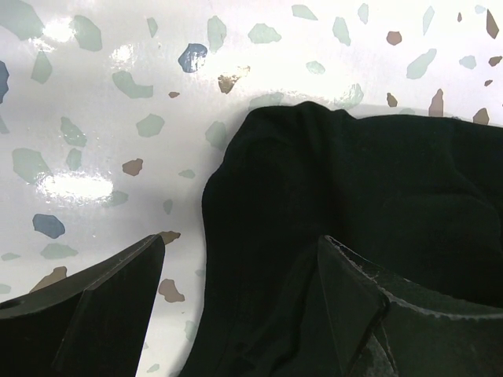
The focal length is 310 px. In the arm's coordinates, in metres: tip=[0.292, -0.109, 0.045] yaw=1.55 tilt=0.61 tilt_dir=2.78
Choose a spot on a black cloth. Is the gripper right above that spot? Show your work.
Black cloth: at (354, 181)
Spot straight below the gripper: (229, 220)
Offset right in the image: about 0.070 m
Offset up in the image: about 0.023 m
Image right, in the arm's axes = (cos(yaw), sin(yaw)) = (cos(1.55), sin(1.55)) = (0.021, 1.000)
Image up, in the arm's axes = (-sin(yaw), cos(yaw)) = (-1.000, 0.021)
Move = offset right * image right + offset up * image up = 0.070 * (0.021, 1.000) + 0.023 * (-1.000, 0.021) = (-0.022, 0.070) m
New position = tip + move = (0.292, -0.109) + (-0.022, 0.070) = (0.270, -0.039) m
Length of the move = sqrt((-0.022)^2 + 0.070^2) = 0.073 m
Lined up (within 0.02 m)? 0.073 >= 0.02, so no
